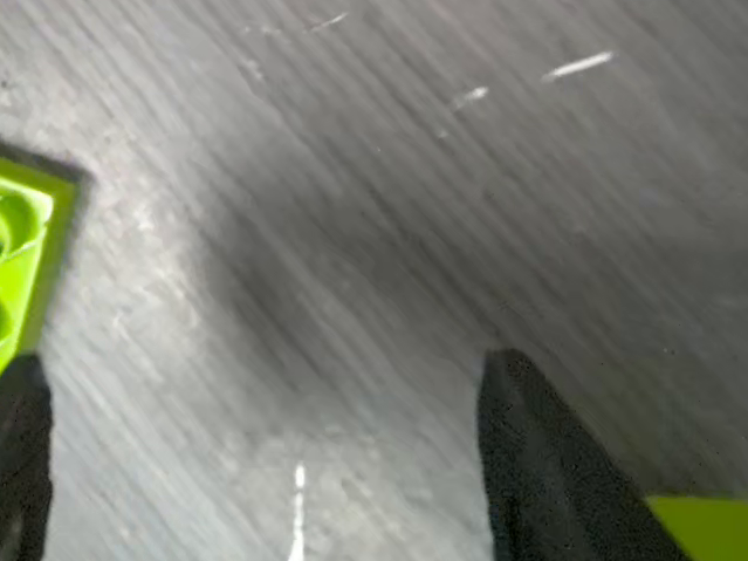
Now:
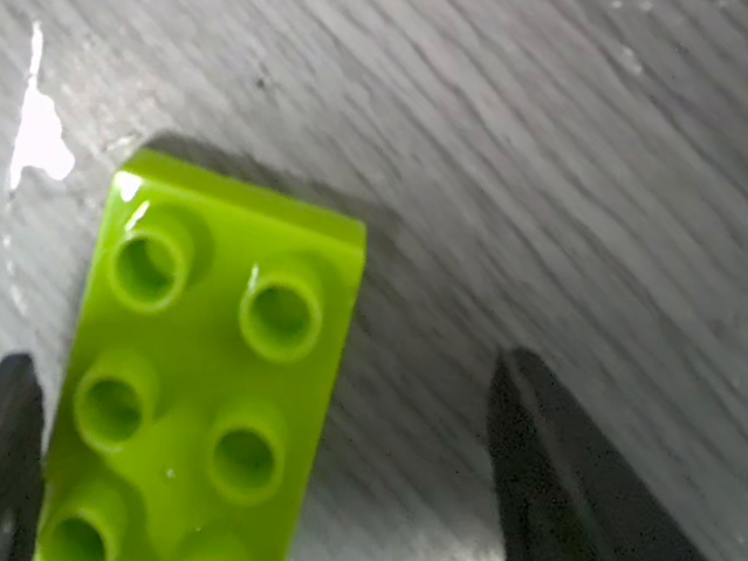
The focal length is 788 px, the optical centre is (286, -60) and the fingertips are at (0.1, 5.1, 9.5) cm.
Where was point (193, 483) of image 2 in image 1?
out of view
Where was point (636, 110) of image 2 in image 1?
[258, 106]
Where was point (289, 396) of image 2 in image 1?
out of view
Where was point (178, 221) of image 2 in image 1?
out of view
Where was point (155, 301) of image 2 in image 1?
out of view
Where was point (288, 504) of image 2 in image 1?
out of view
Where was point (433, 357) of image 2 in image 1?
[114, 287]
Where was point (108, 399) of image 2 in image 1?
out of view
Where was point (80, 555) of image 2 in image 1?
out of view
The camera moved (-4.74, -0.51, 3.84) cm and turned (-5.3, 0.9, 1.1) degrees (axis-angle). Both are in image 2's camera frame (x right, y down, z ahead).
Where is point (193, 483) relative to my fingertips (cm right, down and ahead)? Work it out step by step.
In image 1: out of view, so can't triangulate
Estimated depth ≈ 9.0 cm
Right of the camera ≈ -1.1 cm
Down from the camera ≈ 5.8 cm
From the fingertips = (right, down, depth) - fingertips = (-1.1, 5.8, 9.0) - (0.1, 5.1, 9.5) = (-1.2, 0.7, -0.5) cm
Between the fingers? yes
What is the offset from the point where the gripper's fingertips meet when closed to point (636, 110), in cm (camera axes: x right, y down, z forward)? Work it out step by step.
In image 1: (258, 106)
Lens distortion: small
Corrected for the turn = (258, 106) rotated by (5.3, -0.9, -1.1) degrees = (249, 32)
Parallax in x = 249 - 636 = -387 px
Pixels from centre = 249 - 286 = -37 px
Depth = (focal length * move right - pixels from centre * move ahead) / parallax = (788 * (-4.74) - (-37) * 3.84) / (-387) = (-3735.12 - (-142.08)) / (-387) = -3593.04 / (-387) = 9.3 cm
Right of the camera = (x - centre x) * depth / focal length = (636 - 286) * 9.3 / 788 = 4.1 cm
Down from the camera = (y - centre y) * depth / focal length = (110 - (-60)) * 9.3 / 788 = 2.0 cm
From the fingertips = (right, down, depth) - fingertips = (4.1, 2.0, 9.3) - (0.1, 5.1, 9.5) = (4.0, -3.1, -0.2) cm
Between the fingers? no
